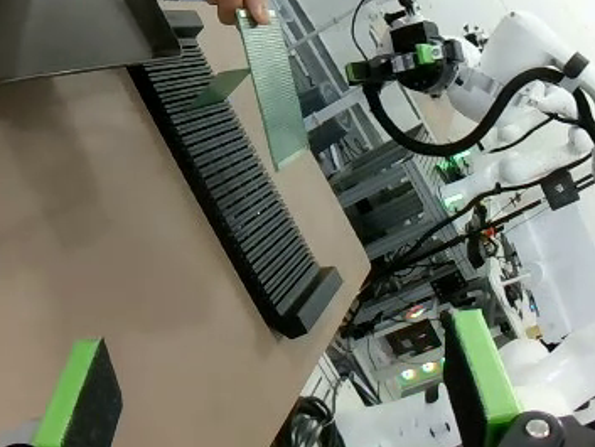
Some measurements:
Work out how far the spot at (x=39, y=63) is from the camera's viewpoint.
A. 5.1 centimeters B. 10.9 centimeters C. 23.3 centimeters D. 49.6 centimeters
D.
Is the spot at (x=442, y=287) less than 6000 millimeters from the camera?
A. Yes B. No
A.
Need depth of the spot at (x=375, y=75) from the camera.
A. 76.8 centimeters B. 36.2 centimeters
A.
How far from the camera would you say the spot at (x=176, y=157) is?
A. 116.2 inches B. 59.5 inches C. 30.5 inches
C.
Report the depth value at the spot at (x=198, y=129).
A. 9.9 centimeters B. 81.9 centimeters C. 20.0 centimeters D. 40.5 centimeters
B.
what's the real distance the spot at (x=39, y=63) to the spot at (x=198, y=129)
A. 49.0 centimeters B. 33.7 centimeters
B.
